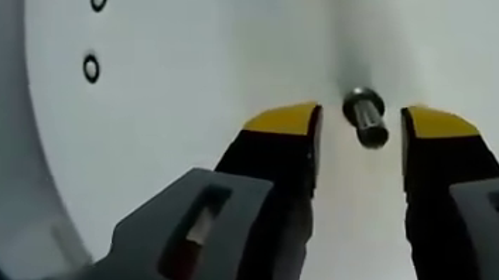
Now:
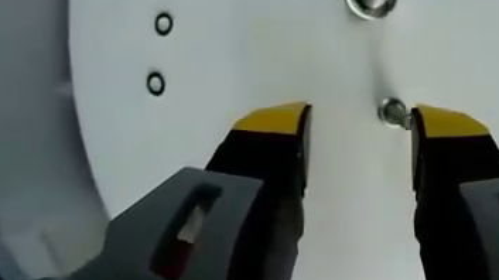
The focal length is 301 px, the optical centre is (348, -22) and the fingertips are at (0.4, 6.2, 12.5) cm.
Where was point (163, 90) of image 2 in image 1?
[98, 76]
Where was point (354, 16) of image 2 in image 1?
out of view
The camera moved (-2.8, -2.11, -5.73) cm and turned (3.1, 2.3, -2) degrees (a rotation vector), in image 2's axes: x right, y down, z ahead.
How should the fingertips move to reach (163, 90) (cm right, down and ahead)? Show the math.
Match in image 1: (98, 76)
Lens distortion: too large to triangulate
Estimated depth: about 18.4 cm
Right of the camera: about -13.9 cm
Down from the camera: about 8.4 cm
Offset = (right, down, depth) - fingertips = (-13.9, 8.4, 18.4) - (0.4, 6.2, 12.5) = (-14.3, 2.2, 5.9) cm
Between the fingers? no
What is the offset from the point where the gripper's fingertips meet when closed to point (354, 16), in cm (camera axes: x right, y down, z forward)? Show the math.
Match in image 1: out of view, so can't triangulate
Estimated depth: about 21.2 cm
Right of the camera = (x - centre x) * depth / focal length = (354 - 348) * 21.2 / 301 = 0.4 cm
Down from the camera = (y - centre y) * depth / focal length = (16 - (-22)) * 21.2 / 301 = 2.7 cm
Offset = (right, down, depth) - fingertips = (0.4, 2.7, 21.2) - (0.4, 6.2, 12.5) = (0.0, -3.5, 8.7) cm
Between the fingers? no
